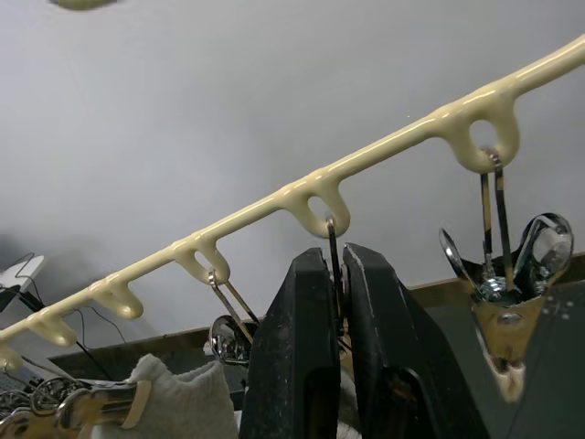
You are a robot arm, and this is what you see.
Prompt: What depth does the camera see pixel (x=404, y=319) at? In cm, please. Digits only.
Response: 6.8

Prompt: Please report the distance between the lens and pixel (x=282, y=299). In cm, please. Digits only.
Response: 7.6

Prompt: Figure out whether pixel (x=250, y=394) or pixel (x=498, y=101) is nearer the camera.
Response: pixel (x=250, y=394)

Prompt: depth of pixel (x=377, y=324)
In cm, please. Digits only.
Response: 6.6

